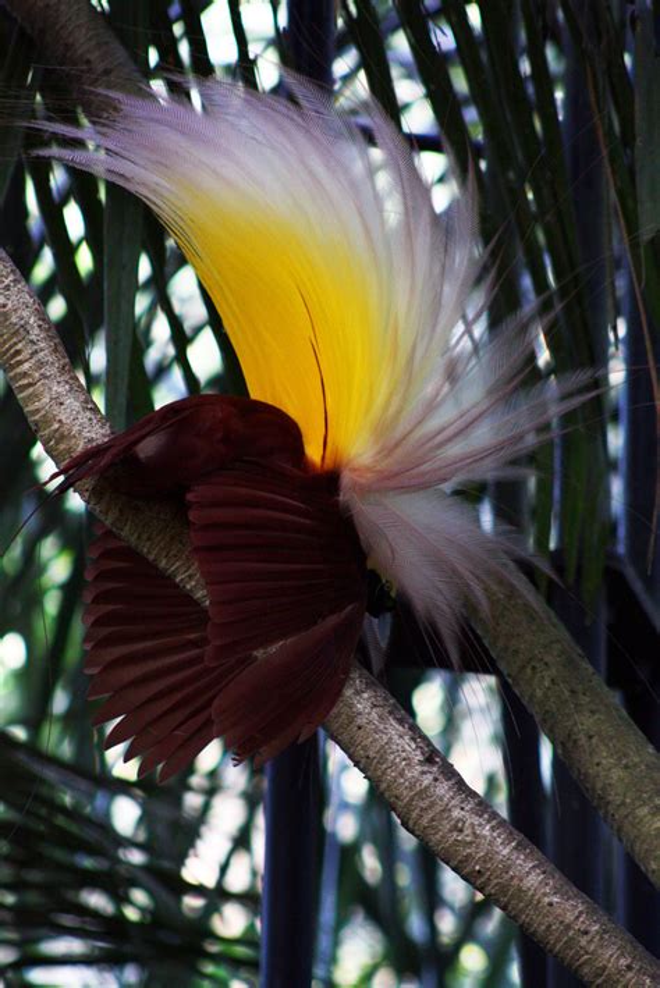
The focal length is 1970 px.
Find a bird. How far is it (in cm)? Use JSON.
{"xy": [305, 419], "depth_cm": 133.1}
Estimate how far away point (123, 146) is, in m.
1.365
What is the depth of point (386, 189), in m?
1.372
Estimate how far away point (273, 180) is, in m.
1.337
